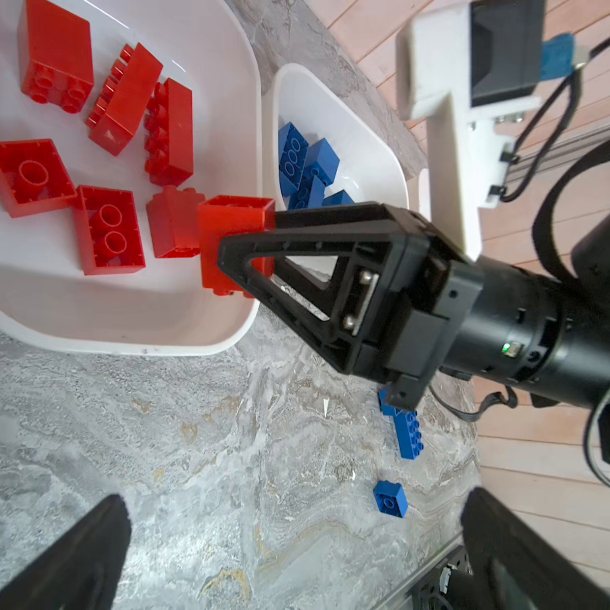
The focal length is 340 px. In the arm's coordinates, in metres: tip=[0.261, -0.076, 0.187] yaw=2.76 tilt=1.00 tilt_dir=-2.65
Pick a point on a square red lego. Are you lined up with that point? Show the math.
Square red lego: at (233, 226)
Going straight down, the gripper lands at: (89, 451)
Offset right in the image: about 0.014 m
Offset up in the image: about 0.104 m
Image right, in the arm's axes = (cos(yaw), sin(yaw)) = (cos(2.76), sin(2.76)) = (-0.928, 0.372)
Image up, in the arm's axes = (-sin(yaw), cos(yaw)) = (-0.372, -0.928)
Move = offset right * image right + offset up * image up = 0.014 * (-0.928, 0.372) + 0.104 * (-0.372, -0.928) = (-0.052, -0.091) m
New position = tip + move = (0.261, -0.076) + (-0.052, -0.091) = (0.209, -0.167) m
Distance to move = sqrt((-0.052)^2 + (-0.091)^2) = 0.105 m
Lined up (within 0.02 m)? 0.105 >= 0.02, so no
